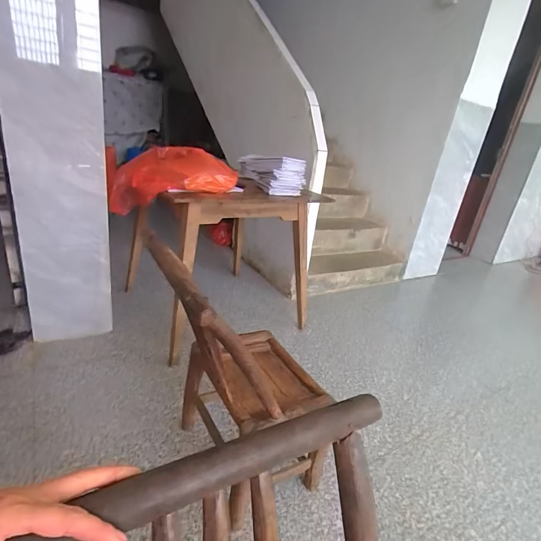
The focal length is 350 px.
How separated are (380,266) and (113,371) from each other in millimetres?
1642

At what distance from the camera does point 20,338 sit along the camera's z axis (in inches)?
49.52

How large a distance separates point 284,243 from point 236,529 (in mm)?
1437

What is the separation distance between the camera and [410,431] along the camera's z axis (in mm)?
1136

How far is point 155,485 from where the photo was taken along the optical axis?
0.273 m

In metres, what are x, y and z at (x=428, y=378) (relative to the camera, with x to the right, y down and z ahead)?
(0.644, 0.438, 1.413)

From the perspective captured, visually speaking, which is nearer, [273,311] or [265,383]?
[265,383]

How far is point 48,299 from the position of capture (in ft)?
4.016

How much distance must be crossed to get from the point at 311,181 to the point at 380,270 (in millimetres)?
807

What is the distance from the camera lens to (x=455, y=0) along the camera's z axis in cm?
206.8

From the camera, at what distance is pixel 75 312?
1276 millimetres

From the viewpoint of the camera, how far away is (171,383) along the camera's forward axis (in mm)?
1229

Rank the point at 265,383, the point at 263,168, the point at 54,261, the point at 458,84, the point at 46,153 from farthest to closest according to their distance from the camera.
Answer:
the point at 458,84
the point at 263,168
the point at 54,261
the point at 46,153
the point at 265,383

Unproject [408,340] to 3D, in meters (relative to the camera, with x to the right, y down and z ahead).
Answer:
(0.656, 0.332, 1.656)

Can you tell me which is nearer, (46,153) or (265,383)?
(265,383)

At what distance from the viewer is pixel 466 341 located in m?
1.768

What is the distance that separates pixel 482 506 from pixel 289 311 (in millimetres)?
1034

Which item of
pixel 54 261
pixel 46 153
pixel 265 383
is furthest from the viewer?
pixel 54 261

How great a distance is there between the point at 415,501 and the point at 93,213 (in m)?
1.322

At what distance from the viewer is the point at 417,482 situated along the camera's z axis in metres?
0.975

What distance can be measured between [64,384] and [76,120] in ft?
2.698

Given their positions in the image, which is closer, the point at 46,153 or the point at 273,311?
the point at 46,153

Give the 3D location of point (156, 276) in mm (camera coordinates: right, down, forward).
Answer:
(-647, 37, 1967)
